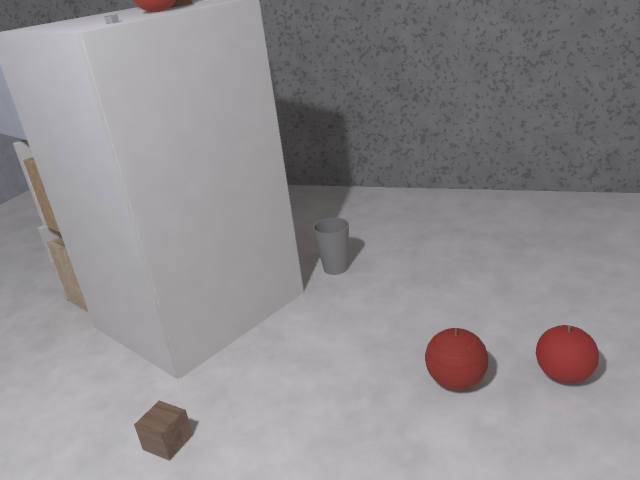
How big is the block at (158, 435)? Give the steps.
Physical span ≈ 7.4 cm
Edges: (144, 450), (184, 409)
Span in pixels = √((184 − 144)² + (450 − 409)²) = 57 px
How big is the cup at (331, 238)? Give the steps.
Physical span ≈ 10.7 cm
Edges: (331, 218), (331, 274)
Span in pixels = 274 − 218 = 56 px
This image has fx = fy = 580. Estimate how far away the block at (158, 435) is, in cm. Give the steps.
Distance = focal length × physical span ÷ span in pixels = 580 × 7.4 ÷ 57 = 75.3 cm
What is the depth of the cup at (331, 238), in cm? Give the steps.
Distance = focal length × physical span ÷ span in pixels = 580 × 10.7 ÷ 56 = 110.8 cm
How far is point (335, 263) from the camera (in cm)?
108.0
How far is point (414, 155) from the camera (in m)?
1.384
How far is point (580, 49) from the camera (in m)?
1.162
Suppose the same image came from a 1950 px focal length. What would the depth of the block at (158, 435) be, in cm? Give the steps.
Distance = focal length × physical span ÷ span in pixels = 1950 × 7.4 ÷ 57 = 253.2 cm
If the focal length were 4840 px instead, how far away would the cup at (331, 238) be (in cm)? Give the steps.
Distance = focal length × physical span ÷ span in pixels = 4840 × 10.7 ÷ 56 = 924.8 cm
